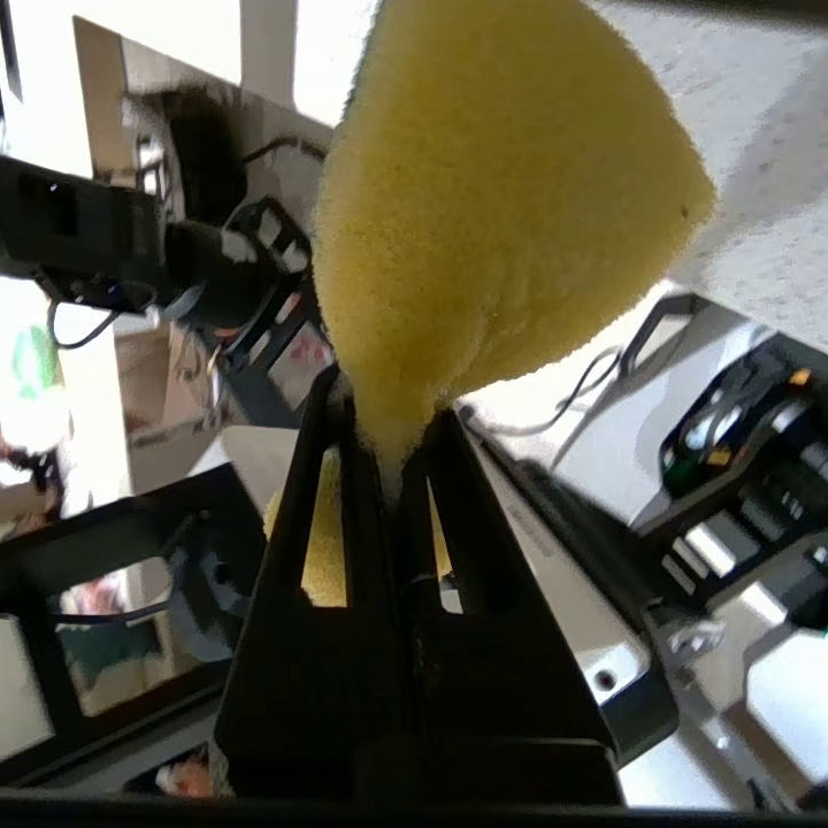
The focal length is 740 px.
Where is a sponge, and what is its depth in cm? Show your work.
Position in the image: (487, 196)
Edges: (317, 295), (640, 56)
Span in the image = √((640 - 317)² + (295 - 56)²) = 402 px
True span ≈ 5.2 cm
Depth = focal length × true span / span in the image = 740 × 5.2 / 402 = 9.6 cm
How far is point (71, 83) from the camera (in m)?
1.094
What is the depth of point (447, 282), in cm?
9.7
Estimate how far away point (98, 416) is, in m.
1.493
